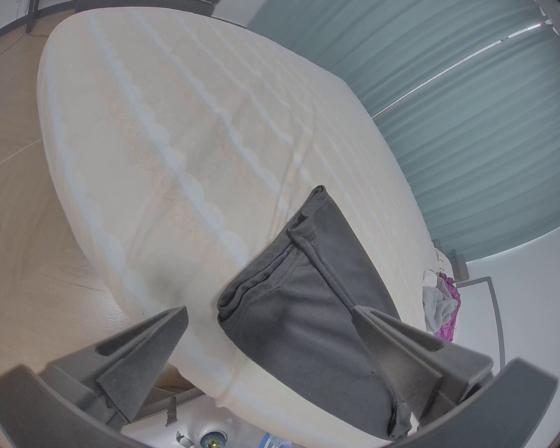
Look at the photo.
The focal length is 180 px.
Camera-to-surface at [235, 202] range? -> 15.5 cm.
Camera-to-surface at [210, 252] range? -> 12.8 cm.
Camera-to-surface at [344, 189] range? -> 30.9 cm.
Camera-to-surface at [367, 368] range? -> 18.6 cm.
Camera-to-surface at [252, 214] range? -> 16.3 cm.
